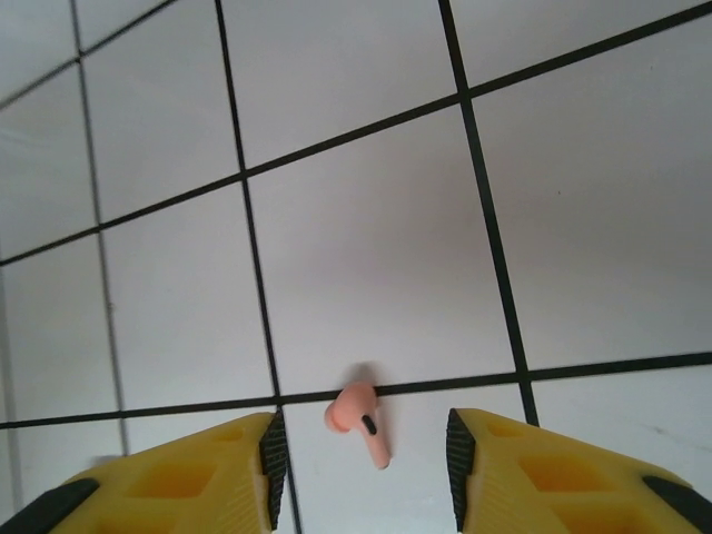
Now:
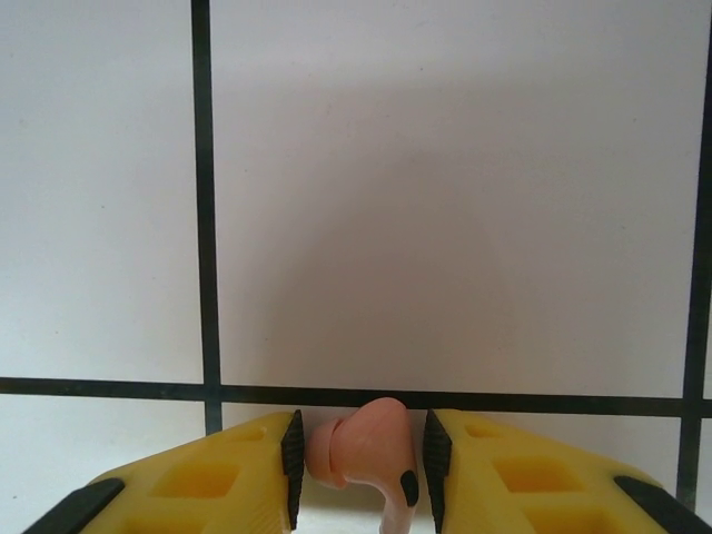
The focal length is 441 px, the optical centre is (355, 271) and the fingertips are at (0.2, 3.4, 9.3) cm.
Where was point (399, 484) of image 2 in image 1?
[362, 421]
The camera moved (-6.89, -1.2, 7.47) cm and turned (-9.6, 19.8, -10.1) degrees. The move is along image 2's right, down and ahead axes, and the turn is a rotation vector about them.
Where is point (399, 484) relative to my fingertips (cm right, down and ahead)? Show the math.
Match in image 1: (362, 421)
Lens distortion: small
With the camera's turn undone = (362, 421) rotated by (9.6, -19.8, 10.1) degrees = (186, 334)
Shift in x = 186 - 399 = -213 px
Pixels from centre = 186 - 355 = -169 px
Depth = (focal length · move right - pixels from centre · move ahead) / shift = (441 · (-6.89) - (-169) · 7.47) / (-213) = (-3038.49 - (-1262.43)) / (-213) = -1776.06 / (-213) = 8.3 cm
Right of the camera = (x - centre x) · depth / focal length = (399 - 355) · 8.3 / 441 = 0.8 cm
Down from the camera = (y - centre y) · depth / focal length = (484 - 271) · 8.3 / 441 = 4.0 cm
Offset = (right, down, depth) - fingertips = (0.8, 4.0, 8.3) - (0.2, 3.4, 9.3) = (0.6, 0.6, -1.0) cm
Would the fingertips close on that exact spot? yes
